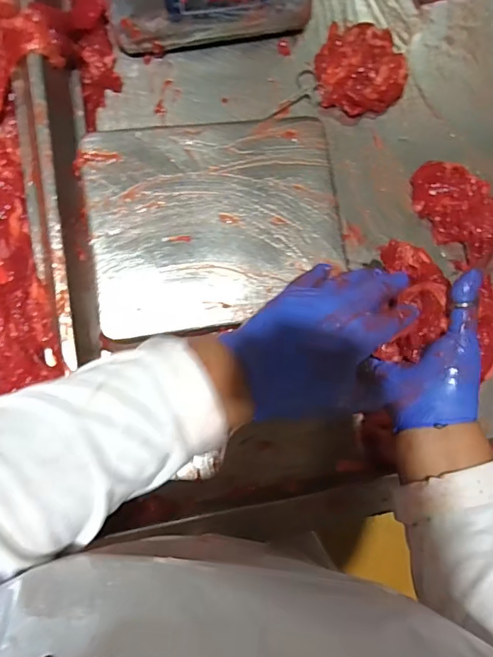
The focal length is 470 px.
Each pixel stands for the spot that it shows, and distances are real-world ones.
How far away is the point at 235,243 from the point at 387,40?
38.4 centimetres

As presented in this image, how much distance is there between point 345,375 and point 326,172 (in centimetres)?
21.2

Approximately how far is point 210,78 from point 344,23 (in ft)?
0.634

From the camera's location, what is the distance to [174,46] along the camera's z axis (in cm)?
55.2

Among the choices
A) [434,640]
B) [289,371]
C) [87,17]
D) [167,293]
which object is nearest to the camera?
[434,640]

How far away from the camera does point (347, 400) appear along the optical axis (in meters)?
0.323

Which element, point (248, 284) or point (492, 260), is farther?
point (492, 260)

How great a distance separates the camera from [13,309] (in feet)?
1.571

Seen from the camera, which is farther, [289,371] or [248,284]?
[248,284]

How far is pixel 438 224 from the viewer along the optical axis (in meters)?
0.567

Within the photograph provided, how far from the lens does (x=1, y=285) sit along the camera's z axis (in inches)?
18.68

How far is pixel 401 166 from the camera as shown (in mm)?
582

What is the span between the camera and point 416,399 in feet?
1.261

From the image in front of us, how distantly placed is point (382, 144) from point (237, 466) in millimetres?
429

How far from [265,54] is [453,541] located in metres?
0.571

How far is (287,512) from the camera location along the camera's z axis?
48.0 centimetres

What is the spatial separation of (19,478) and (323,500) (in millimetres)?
355

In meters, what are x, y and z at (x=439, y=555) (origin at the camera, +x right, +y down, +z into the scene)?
(0.143, 0.168, 0.345)

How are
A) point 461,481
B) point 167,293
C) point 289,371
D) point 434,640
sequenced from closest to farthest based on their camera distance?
point 434,640 → point 289,371 → point 461,481 → point 167,293

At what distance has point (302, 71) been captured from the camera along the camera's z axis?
58.4cm

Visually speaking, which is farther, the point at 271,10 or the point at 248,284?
the point at 271,10

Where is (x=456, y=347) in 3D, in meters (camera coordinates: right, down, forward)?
(0.175, 0.016, 0.389)

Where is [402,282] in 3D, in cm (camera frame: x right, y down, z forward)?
(13.1, -3.9, 39.0)
